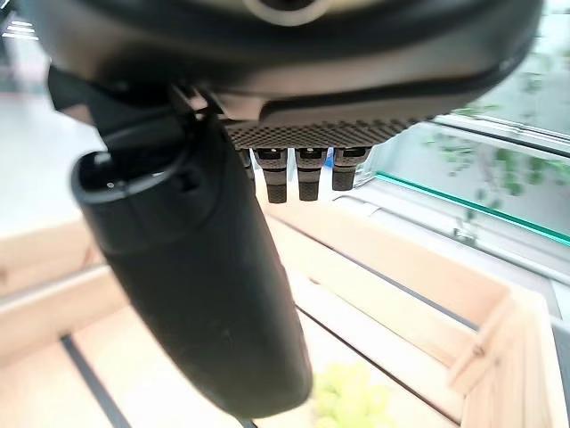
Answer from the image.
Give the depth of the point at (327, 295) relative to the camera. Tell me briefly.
0.369 m from the camera.
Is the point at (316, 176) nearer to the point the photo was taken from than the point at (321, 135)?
no
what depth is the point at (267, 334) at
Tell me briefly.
Roughly 0.077 m.
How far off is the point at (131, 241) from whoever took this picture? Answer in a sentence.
It's roughly 0.055 m from the lens.
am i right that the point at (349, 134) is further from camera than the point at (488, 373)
no
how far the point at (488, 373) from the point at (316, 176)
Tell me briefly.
About 0.265 m apart.
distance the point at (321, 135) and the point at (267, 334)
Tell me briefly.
Approximately 0.060 m.
